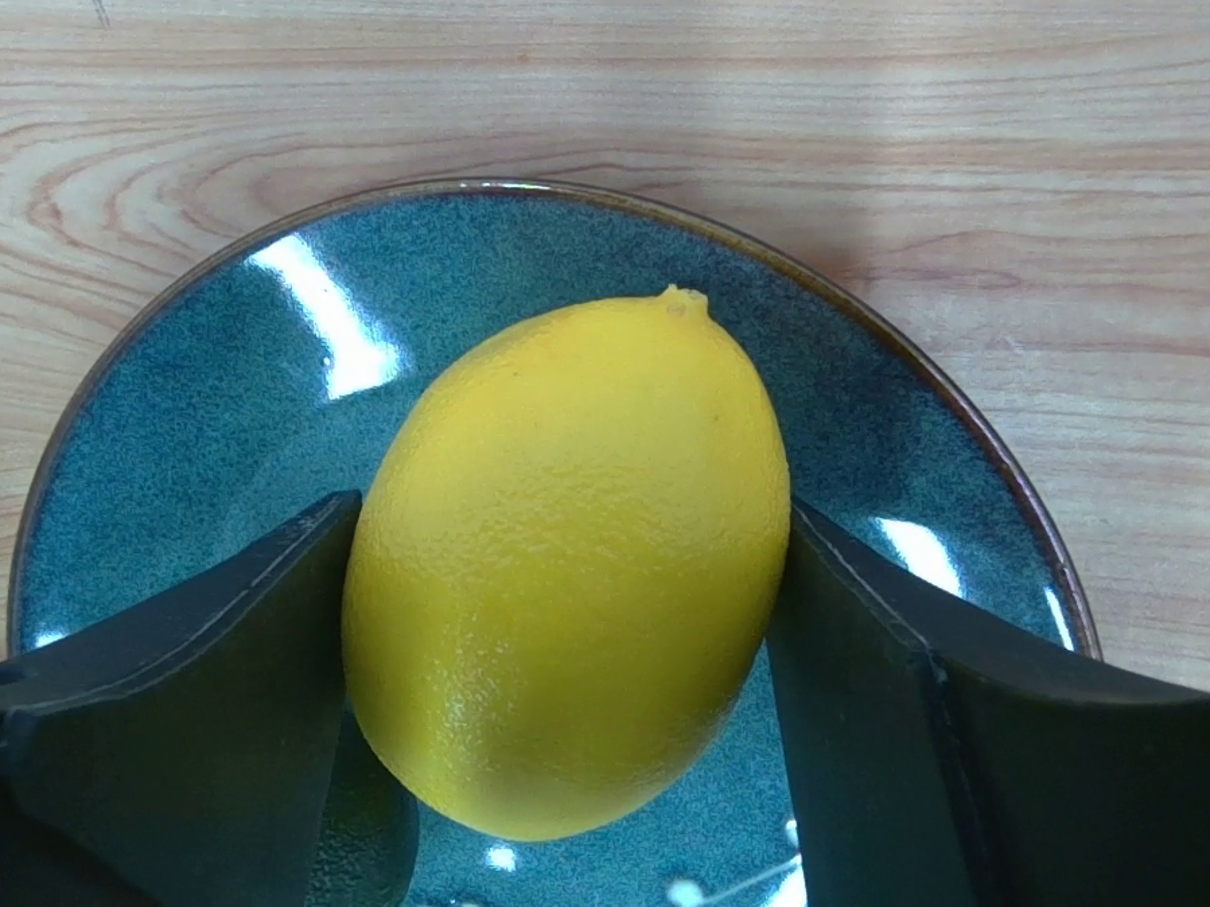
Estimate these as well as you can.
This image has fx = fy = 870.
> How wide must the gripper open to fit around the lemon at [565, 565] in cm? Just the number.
6
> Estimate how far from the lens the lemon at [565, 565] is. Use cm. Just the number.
11
